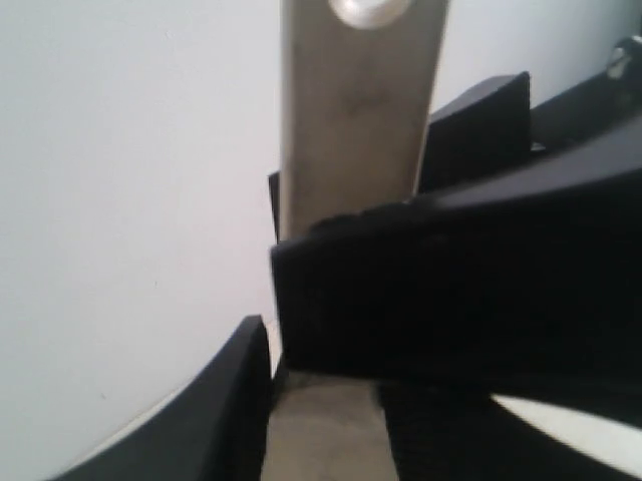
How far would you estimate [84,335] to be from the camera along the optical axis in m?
0.455

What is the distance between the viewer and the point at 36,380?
17.22 inches

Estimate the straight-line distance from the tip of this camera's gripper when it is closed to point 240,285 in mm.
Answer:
445

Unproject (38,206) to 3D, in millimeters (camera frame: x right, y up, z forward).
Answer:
(-227, 9, 404)

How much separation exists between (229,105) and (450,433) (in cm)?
45.7

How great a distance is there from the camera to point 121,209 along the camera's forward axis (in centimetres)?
44.7

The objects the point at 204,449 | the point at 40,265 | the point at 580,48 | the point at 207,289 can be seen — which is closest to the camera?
the point at 204,449

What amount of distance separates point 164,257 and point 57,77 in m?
0.183

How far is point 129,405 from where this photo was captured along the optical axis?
502 millimetres

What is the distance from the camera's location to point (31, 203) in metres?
0.400

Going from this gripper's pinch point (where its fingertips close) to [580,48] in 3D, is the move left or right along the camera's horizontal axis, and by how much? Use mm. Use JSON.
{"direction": "right", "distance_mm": 477}

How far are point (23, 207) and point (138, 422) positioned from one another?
0.806ft

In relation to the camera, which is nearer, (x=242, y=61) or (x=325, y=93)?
(x=325, y=93)

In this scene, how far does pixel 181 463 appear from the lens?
0.202ft

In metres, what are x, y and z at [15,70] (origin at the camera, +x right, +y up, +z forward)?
(-0.227, 0.111, 0.373)

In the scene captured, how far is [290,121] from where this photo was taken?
85 millimetres

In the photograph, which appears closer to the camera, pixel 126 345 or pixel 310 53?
pixel 310 53

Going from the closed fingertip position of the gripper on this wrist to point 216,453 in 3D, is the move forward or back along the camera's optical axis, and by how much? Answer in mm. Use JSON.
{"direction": "back", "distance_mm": 55}

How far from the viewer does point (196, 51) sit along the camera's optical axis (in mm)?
456

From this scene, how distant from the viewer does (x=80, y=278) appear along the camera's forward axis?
0.439 meters

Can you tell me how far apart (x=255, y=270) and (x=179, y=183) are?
140mm

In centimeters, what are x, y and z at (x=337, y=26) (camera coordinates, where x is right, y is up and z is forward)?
(0.3, 3.0, 7.6)

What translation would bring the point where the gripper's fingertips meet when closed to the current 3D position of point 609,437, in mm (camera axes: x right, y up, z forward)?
(215, -132, 252)

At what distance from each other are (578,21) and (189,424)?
1.016m

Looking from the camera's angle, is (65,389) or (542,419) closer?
(542,419)

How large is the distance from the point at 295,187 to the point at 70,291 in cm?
41.2

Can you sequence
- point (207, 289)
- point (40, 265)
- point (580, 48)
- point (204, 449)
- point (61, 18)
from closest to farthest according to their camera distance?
point (204, 449)
point (61, 18)
point (40, 265)
point (207, 289)
point (580, 48)
